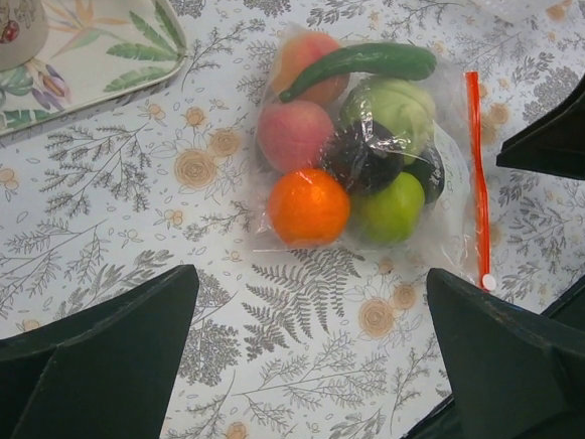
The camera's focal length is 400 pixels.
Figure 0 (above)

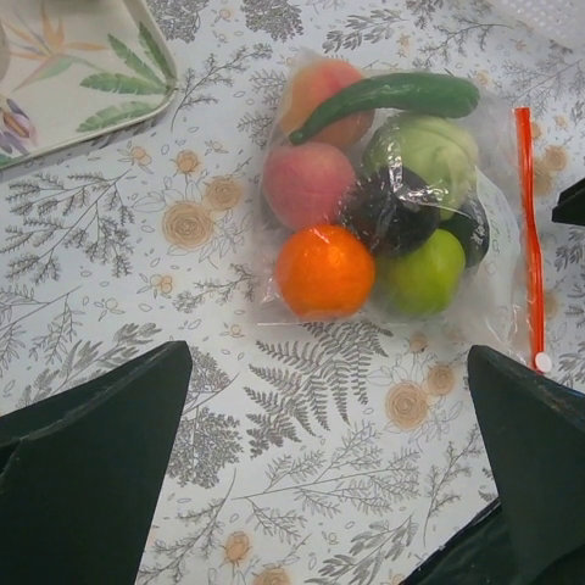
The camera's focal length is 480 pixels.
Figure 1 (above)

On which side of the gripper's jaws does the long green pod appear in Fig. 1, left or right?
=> right
